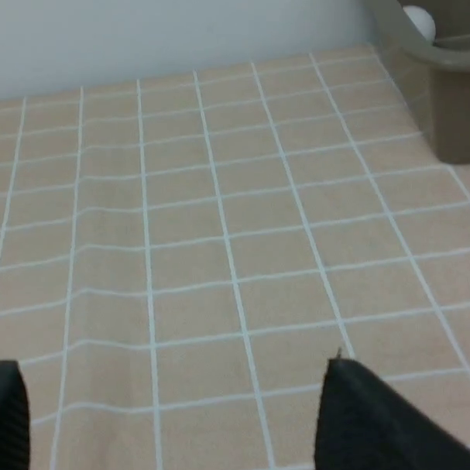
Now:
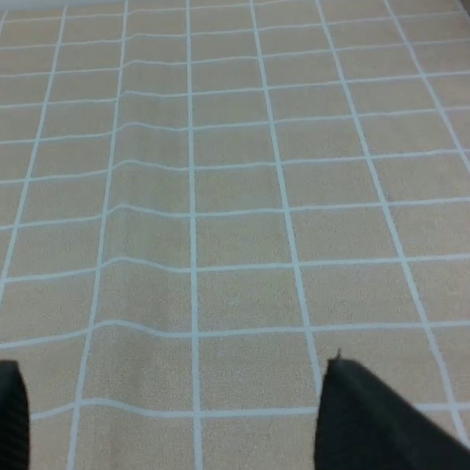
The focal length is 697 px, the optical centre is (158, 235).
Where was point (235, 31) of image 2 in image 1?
[182, 111]
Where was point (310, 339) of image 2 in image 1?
[259, 404]
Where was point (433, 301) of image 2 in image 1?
[368, 360]
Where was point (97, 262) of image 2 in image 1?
[64, 346]
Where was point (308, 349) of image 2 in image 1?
[258, 413]
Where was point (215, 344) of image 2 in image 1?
[174, 415]
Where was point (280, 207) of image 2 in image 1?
[229, 279]
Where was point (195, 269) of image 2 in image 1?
[154, 345]
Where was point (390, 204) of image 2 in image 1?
[327, 270]
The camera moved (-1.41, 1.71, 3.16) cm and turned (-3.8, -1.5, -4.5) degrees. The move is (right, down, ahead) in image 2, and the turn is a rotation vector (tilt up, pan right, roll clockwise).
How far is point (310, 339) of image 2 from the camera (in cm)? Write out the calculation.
Match in image 1: (259, 404)
Lens distortion: small
Without the rotation = (259, 404) rotated by (3.8, 1.5, 4.5) degrees = (264, 364)
Disparity in x = 264 - 310 = -46 px
Pixels from centre = 264 - 158 = 106 px
Depth = (focal length · move right - pixels from centre · move ahead) / disparity = (697 · (-1.41) - 106 · 3.16) / (-46) = (-982.77 - 334.96) / (-46) = -1317.73 / (-46) = 28.6 cm
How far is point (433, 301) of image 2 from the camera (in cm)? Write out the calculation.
Match in image 1: (368, 360)
Lens distortion: small
Without the rotation = (368, 360) rotated by (3.8, 1.5, 4.5) degrees = (377, 330)
Disparity in x = 377 - 433 = -56 px
Pixels from centre = 377 - 158 = 219 px
Depth = (focal length · move right - pixels from centre · move ahead) / disparity = (697 · (-1.41) - 219 · 3.16) / (-56) = (-982.77 - 692.04) / (-56) = -1674.81 / (-56) = 29.9 cm
